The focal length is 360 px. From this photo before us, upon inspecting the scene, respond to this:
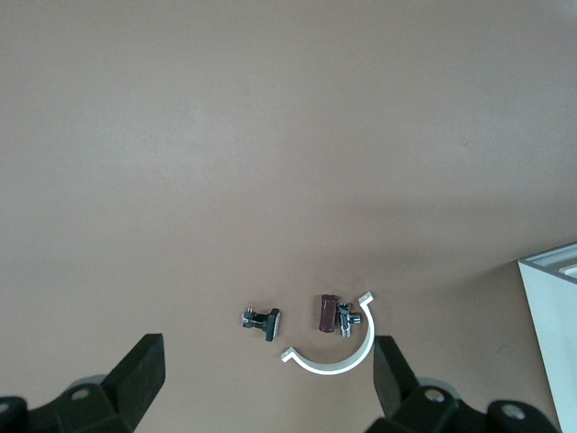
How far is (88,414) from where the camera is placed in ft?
0.315

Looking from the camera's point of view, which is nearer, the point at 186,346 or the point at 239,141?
the point at 239,141

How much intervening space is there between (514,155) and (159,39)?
2.076ft

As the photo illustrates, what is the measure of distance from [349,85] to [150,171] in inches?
14.60

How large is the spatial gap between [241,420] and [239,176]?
0.460 metres

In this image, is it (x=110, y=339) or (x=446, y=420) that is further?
(x=110, y=339)

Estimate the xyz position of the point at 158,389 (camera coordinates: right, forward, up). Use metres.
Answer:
(-0.054, 0.147, -0.072)

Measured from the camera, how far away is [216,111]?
0.605 meters

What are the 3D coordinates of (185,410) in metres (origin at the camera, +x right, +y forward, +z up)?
(-0.196, 0.669, -0.369)

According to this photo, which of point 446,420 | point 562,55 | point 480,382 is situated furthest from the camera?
point 480,382

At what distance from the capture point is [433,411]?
0.097 metres

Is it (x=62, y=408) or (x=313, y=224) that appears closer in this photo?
(x=62, y=408)

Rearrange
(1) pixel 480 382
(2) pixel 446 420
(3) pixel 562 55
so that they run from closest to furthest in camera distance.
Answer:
(2) pixel 446 420, (3) pixel 562 55, (1) pixel 480 382

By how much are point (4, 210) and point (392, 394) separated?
745mm

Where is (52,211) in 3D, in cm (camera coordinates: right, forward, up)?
(-41.7, 62.9, 0.8)

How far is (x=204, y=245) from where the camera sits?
63.2 centimetres

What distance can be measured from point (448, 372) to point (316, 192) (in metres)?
0.417

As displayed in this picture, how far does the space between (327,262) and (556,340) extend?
40.0 centimetres

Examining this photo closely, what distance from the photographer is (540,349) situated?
0.642 m

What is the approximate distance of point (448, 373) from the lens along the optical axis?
25.69 inches

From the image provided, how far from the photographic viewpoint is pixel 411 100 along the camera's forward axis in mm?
598

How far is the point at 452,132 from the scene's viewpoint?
603mm

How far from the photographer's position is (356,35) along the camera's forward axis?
587 millimetres
